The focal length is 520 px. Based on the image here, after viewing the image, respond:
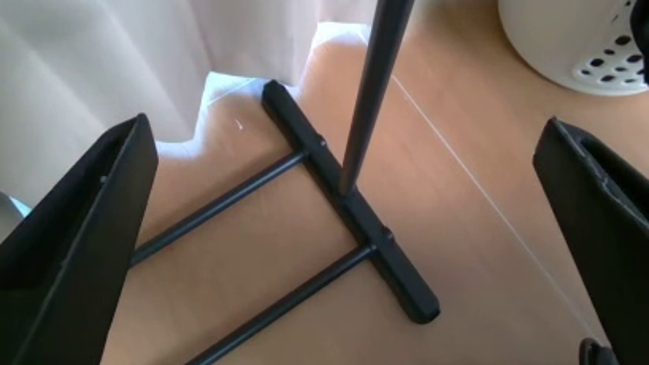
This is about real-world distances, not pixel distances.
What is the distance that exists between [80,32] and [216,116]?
0.335 metres

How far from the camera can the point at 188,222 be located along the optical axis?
72.8cm

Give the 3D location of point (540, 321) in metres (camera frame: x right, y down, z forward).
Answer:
(0.290, 0.187, 0.716)

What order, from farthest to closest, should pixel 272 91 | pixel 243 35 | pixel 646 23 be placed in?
1. pixel 272 91
2. pixel 243 35
3. pixel 646 23

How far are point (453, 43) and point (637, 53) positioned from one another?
27.4cm

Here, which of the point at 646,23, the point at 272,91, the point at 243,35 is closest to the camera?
the point at 646,23

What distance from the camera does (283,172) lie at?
30.22 inches

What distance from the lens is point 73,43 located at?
0.488 m

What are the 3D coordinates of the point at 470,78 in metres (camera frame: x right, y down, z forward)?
(0.233, -0.168, 0.833)

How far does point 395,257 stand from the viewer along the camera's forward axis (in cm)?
70.9

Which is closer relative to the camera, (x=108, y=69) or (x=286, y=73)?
(x=108, y=69)

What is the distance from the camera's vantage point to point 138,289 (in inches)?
27.99

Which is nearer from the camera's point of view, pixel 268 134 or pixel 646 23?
pixel 646 23

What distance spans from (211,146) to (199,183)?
60mm

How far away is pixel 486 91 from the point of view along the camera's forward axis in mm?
826

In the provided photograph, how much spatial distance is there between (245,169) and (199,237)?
4.73 inches

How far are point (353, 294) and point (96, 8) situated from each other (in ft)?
1.562

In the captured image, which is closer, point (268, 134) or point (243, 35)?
point (243, 35)

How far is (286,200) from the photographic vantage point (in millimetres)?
757

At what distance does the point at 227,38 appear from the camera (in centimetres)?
67.7

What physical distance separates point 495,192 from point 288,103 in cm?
33.4

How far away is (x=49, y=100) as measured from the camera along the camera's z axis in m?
0.568

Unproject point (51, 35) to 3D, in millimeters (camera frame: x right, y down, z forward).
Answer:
(-260, -140, 479)
